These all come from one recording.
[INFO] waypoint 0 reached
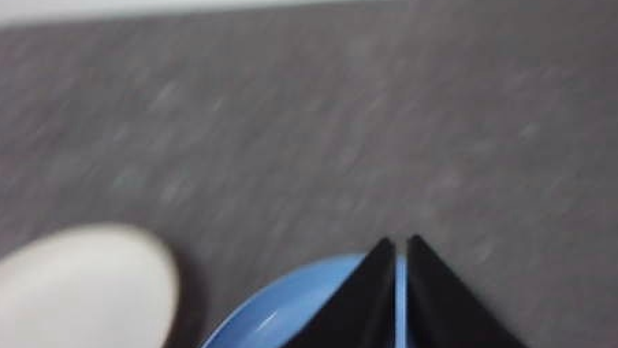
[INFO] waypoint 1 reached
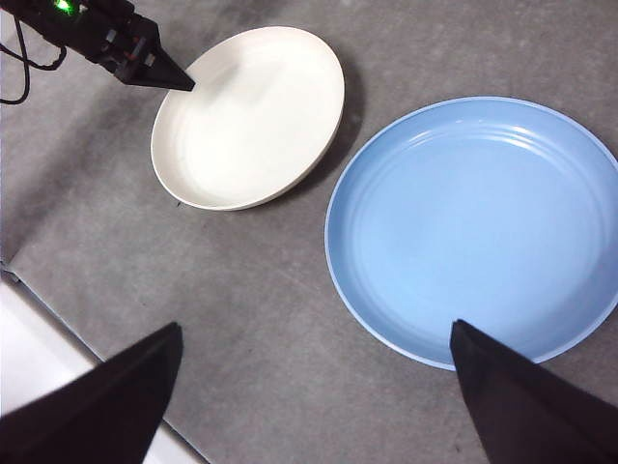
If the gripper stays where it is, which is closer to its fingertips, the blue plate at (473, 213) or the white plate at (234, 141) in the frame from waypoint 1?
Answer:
the blue plate
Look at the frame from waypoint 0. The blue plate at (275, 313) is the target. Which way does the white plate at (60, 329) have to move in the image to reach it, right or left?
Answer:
right
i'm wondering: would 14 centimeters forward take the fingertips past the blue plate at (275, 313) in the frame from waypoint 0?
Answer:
no
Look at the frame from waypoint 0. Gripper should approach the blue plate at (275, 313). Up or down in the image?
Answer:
down
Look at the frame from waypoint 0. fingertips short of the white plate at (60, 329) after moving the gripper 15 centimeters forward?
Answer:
yes
